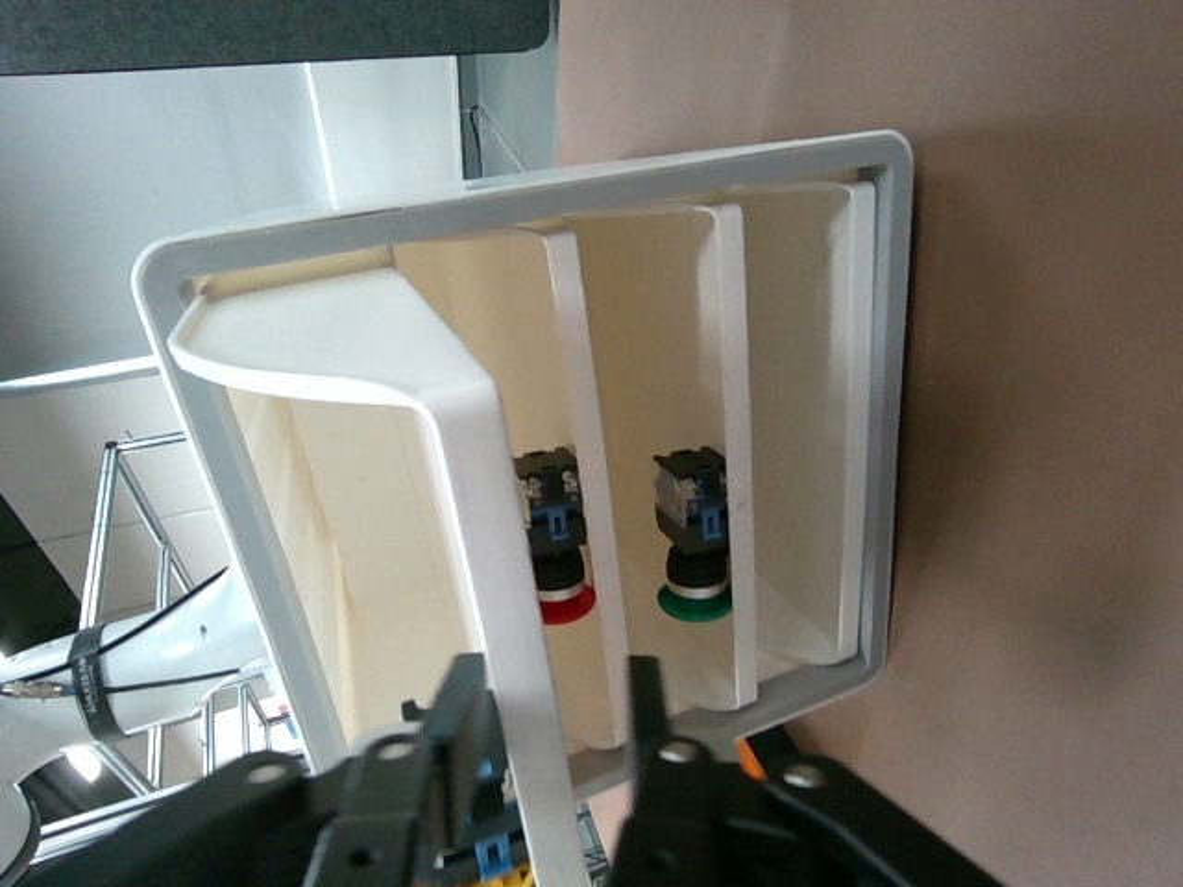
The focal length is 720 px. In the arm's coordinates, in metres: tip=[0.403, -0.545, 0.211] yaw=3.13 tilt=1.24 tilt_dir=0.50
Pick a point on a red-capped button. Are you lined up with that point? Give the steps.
Red-capped button: at (557, 546)
Spot straight below the gripper: (1180, 500)
Gap right in the picture ≈ -0.138 m
Gap up in the picture ≈ -0.070 m
Picture right, in the arm's axes = (cos(yaw), sin(yaw)) = (cos(3.13), sin(3.13)) = (-1.000, 0.012)
Picture up, in the arm's axes = (-sin(yaw), cos(yaw)) = (-0.012, -1.000)
Move = gap right * picture right + gap up * picture up = -0.138 * (-1.000, 0.012) + (-0.070) * (-0.012, -1.000) = (0.139, 0.068) m
New position = tip + move = (0.403, -0.545) + (0.139, 0.068) = (0.542, -0.477) m
Length of the move = sqrt(0.139^2 + 0.068^2) = 0.155 m
Lined up (within 0.02 m)? 0.155 >= 0.02, so no
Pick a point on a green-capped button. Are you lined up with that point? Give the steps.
Green-capped button: at (695, 546)
Spot straight below the gripper: (1180, 500)
Gap right in the picture ≈ -0.118 m
Gap up in the picture ≈ -0.074 m
Picture right, in the arm's axes = (cos(yaw), sin(yaw)) = (cos(3.13), sin(3.13)) = (-1.000, 0.012)
Picture up, in the arm's axes = (-sin(yaw), cos(yaw)) = (-0.012, -1.000)
Move = gap right * picture right + gap up * picture up = -0.118 * (-1.000, 0.012) + (-0.074) * (-0.012, -1.000) = (0.119, 0.073) m
New position = tip + move = (0.403, -0.545) + (0.119, 0.073) = (0.522, -0.472) m
Length of the move = sqrt(0.119^2 + 0.073^2) = 0.140 m
Lined up (within 0.02 m)? 0.140 >= 0.02, so no
